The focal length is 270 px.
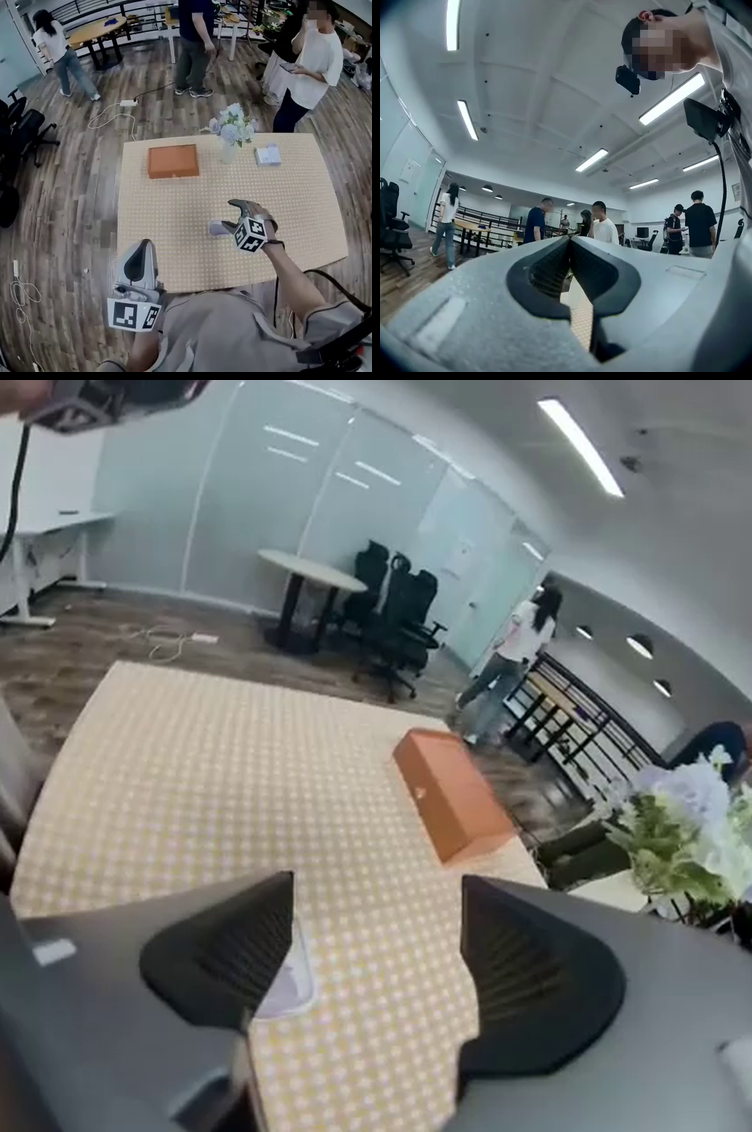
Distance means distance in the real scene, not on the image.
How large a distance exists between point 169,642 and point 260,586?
1.203 meters

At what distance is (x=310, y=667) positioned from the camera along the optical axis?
2.197 meters

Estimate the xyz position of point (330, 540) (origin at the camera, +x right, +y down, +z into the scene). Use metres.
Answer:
(-0.464, -2.189, 2.240)

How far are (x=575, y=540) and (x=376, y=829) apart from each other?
4894 millimetres

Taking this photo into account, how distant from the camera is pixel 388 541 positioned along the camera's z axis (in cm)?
242.4

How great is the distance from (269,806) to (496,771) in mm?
2309

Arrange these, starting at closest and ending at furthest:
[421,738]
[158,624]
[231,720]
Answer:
[231,720] < [421,738] < [158,624]

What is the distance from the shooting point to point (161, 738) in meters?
0.331

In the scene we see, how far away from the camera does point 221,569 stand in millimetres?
2067

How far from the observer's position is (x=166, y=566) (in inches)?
71.95

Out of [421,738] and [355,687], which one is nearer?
[421,738]

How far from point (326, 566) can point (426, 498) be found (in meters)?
1.359

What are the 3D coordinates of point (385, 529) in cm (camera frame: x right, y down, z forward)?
(10.9, -240.4, 231.6)

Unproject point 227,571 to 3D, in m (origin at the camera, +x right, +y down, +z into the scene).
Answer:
(-1.461, -1.816, 2.105)

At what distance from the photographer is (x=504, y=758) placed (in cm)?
253.7

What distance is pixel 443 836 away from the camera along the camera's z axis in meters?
0.425

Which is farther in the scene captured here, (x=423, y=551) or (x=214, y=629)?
(x=423, y=551)

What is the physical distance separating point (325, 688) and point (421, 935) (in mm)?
1950

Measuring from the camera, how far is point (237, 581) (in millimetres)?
2214

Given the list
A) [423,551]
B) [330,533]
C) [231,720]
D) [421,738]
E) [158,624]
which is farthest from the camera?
[423,551]

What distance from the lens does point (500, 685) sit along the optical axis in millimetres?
2324

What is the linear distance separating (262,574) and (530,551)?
3593 millimetres

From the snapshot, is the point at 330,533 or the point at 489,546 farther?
the point at 489,546
